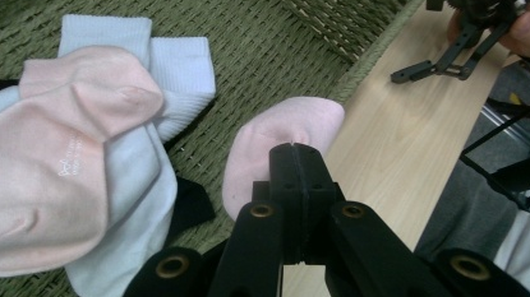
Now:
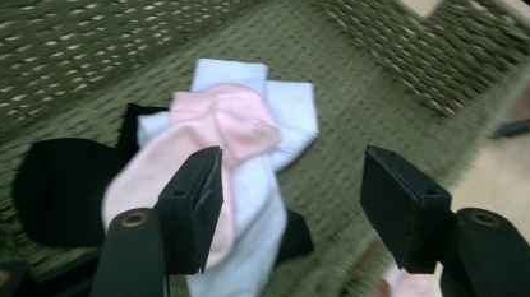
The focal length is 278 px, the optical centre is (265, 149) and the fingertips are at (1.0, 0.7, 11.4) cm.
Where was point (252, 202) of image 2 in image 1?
[135, 178]
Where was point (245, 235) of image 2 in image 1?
[131, 213]
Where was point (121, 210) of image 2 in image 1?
out of view
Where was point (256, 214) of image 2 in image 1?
[141, 191]
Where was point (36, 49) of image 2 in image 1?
out of view
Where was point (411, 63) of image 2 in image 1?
[315, 6]
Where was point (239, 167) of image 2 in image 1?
[117, 142]
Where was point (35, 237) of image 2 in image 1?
out of view
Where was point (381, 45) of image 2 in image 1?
out of view
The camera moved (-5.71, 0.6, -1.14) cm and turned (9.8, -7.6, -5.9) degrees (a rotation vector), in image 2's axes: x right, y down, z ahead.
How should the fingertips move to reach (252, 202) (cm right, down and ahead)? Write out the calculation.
In image 1: (135, 178)
Lens distortion: small
Corrected for the turn = (135, 178) rotated by (-9.8, 7.6, 5.9) degrees = (170, 213)
Disparity in x = 170 − 252 = -82 px
Pixels from centre = 170 − 265 = -95 px
Depth = (focal length × move right − pixels from centre × move ahead) / disparity = (278 × (-5.71) − (-95) × (-1.14)) / (-82) = (-1587.38 − 108.3) / (-82) = -1695.68 / (-82) = 20.7 cm
Right of the camera = (x − centre x) × depth / focal length = (252 − 265) × 20.7 / 278 = -1.0 cm
Down from the camera = (y − centre y) × depth / focal length = (202 − 149) × 20.7 / 278 = 3.9 cm
From the fingertips = (right, down, depth) − fingertips = (-1.0, 3.9, 20.7) − (1.0, 0.7, 11.4) = (-2.0, 3.2, 9.3) cm
Is that point where the fingertips would close? no
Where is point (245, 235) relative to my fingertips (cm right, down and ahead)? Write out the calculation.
In image 1: (131, 213)
Lens distortion: small
Corrected for the turn = (131, 213) rotated by (-9.8, 7.6, 5.9) degrees = (160, 248)
Disparity in x = 160 − 245 = -85 px
Pixels from centre = 160 − 265 = -105 px
Depth = (focal length × move right − pixels from centre × move ahead) / disparity = (278 × (-5.71) − (-105) × (-1.14)) / (-85) = (-1587.38 − 119.7) / (-85) = -1707.08 / (-85) = 20.1 cm
Right of the camera = (x − centre x) × depth / focal length = (245 − 265) × 20.1 / 278 = -1.4 cm
Down from the camera = (y − centre y) × depth / focal length = (235 − 149) × 20.1 / 278 = 6.2 cm
From the fingertips = (right, down, depth) − fingertips = (-1.4, 6.2, 20.1) − (1.0, 0.7, 11.4) = (-2.4, 5.5, 8.7) cm
Is that point where the fingertips would close? no
